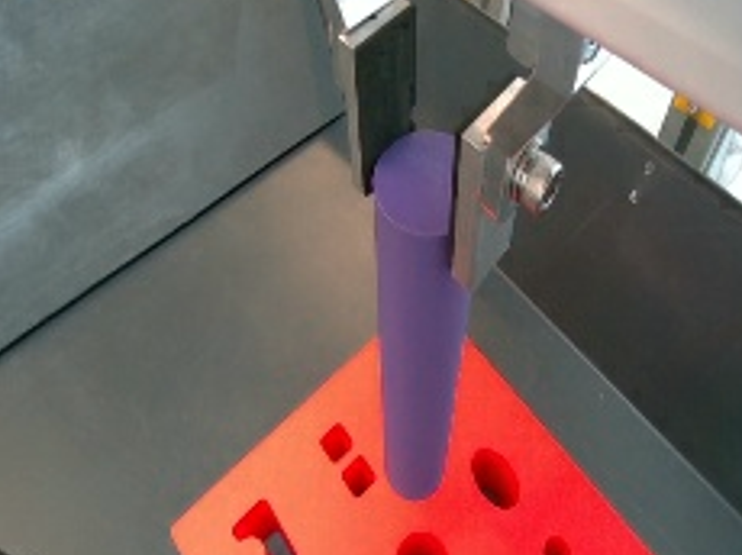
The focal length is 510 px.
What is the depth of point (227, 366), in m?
0.437
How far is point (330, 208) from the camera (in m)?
0.524
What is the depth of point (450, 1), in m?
0.431
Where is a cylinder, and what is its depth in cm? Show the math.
Position in the image: (414, 321)
Edge pixels: (378, 317), (465, 314)
Span in pixels = √((465 − 378)² + (317 − 314)²) = 87 px
Physical span ≈ 3.0 cm
Depth = focal length × physical span / span in pixels = 510 × 3.0 / 87 = 17.6 cm
